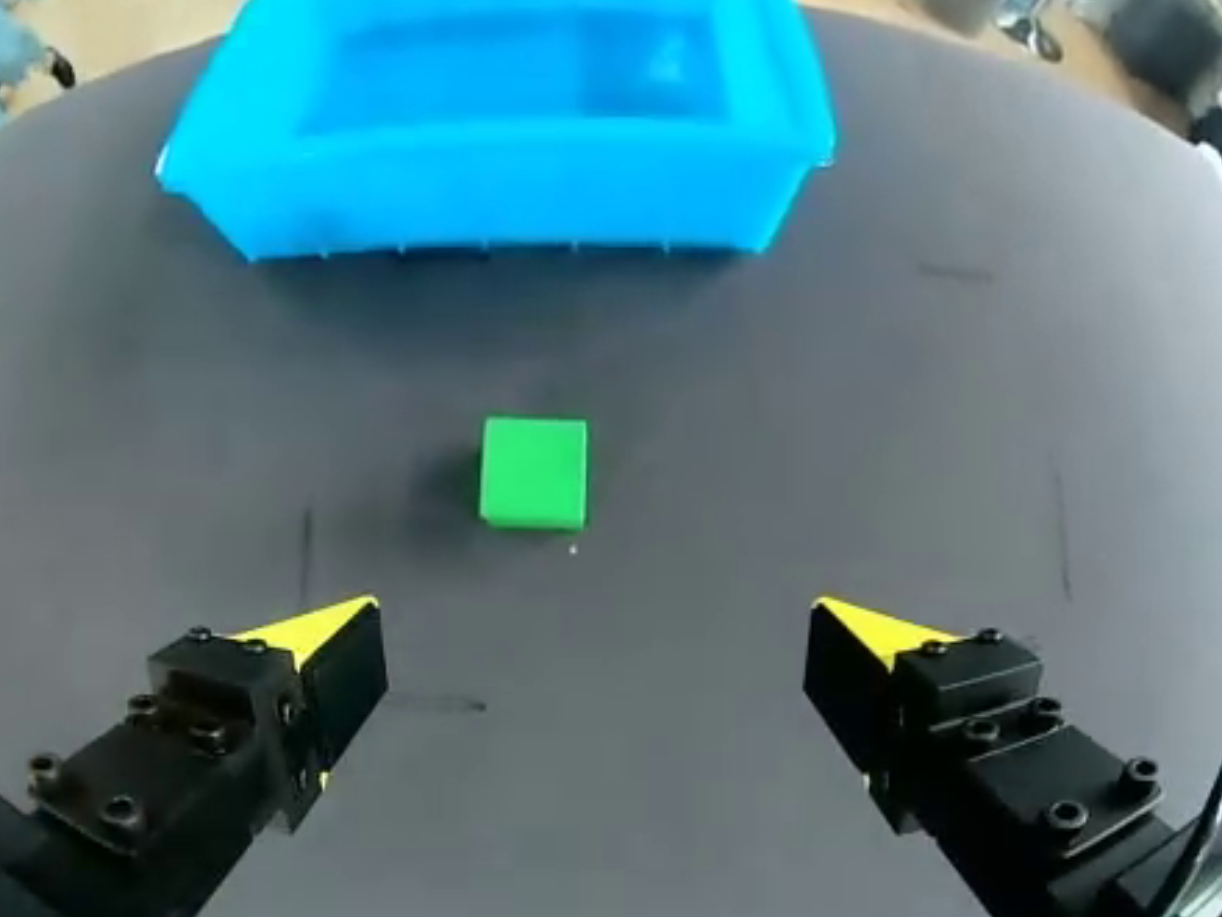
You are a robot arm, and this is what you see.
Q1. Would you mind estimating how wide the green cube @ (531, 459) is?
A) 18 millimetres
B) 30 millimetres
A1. B

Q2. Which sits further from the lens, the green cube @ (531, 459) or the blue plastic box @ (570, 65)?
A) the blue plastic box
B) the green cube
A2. A

